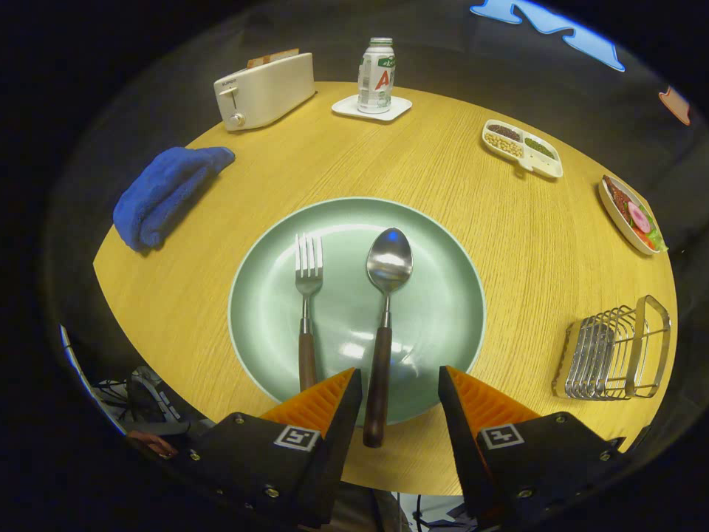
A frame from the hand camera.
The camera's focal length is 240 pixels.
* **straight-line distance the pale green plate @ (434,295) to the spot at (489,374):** 98 millimetres.
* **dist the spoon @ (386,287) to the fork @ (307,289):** 67 millimetres.
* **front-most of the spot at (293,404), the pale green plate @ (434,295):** The spot at (293,404).
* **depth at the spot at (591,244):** 213 millimetres.
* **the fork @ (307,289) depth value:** 203 millimetres.
